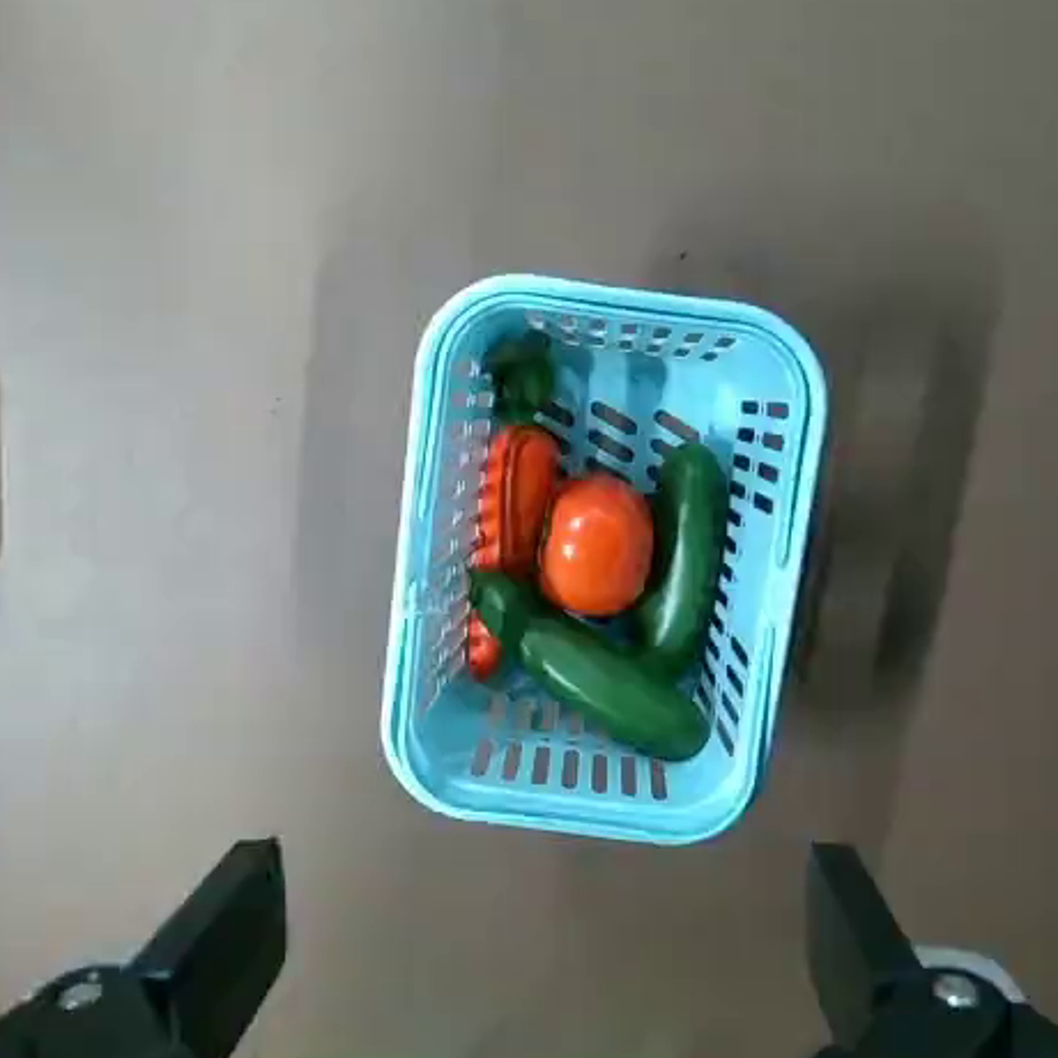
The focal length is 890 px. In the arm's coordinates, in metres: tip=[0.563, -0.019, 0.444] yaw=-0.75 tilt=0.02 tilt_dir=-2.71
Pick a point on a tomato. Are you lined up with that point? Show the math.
Tomato: pixel (599, 548)
Spot straight below the gripper: (593, 549)
Error right in the picture ≈ 0.004 m
Error up in the picture ≈ 0.001 m
Picture right, in the arm's axes = (cos(yaw), sin(yaw)) = (cos(-0.75), sin(-0.75)) = (0.732, -0.682)
Picture up, in the arm's axes = (-sin(yaw), cos(yaw)) = (0.682, 0.732)
Move = error right * picture right + error up * picture up = 0.004 * (0.732, -0.682) + 0.001 * (0.682, 0.732) = (0.004, -0.002) m
Goal = tip + move = (0.563, -0.019) + (0.004, -0.002) = (0.567, -0.021) m
Length of the move = sqrt(0.004^2 + (-0.002)^2) = 0.004 m
Lined up (within 0.02 m)? 0.004 < 0.02, so yes
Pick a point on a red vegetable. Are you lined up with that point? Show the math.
Red vegetable: pixel (511, 504)
Spot straight below the gripper: (593, 549)
Error right in the picture ≈ -0.050 m
Error up in the picture ≈ 0.023 m
Picture right, in the arm's axes = (cos(yaw), sin(yaw)) = (cos(-0.75), sin(-0.75)) = (0.732, -0.682)
Picture up, in the arm's axes = (-sin(yaw), cos(yaw)) = (0.682, 0.732)
Move = error right * picture right + error up * picture up = -0.050 * (0.732, -0.682) + 0.023 * (0.682, 0.732) = (-0.021, 0.051) m
Goal = tip + move = (0.563, -0.019) + (-0.021, 0.051) = (0.542, 0.032) m
Length of the move = sqrt((-0.021)^2 + 0.051^2) = 0.055 m
Lined up (within 0.02 m)? 0.055 >= 0.02, so no
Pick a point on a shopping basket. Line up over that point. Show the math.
Shopping basket: pixel (603, 801)
Spot straight below the gripper: (593, 549)
Error right in the picture ≈ 0.005 m
Error up in the picture ≈ -0.126 m
Picture right, in the arm's axes = (cos(yaw), sin(yaw)) = (cos(-0.75), sin(-0.75)) = (0.732, -0.682)
Picture up, in the arm's axes = (-sin(yaw), cos(yaw)) = (0.682, 0.732)
Move = error right * picture right + error up * picture up = 0.005 * (0.732, -0.682) + (-0.126) * (0.682, 0.732) = (-0.082, -0.096) m
Goal = tip + move = (0.563, -0.019) + (-0.082, -0.096) = (0.481, -0.115) m
Length of the move = sqrt((-0.082)^2 + (-0.096)^2) = 0.126 m
Lined up already (within 0.02 m)? 0.126 >= 0.02, so no
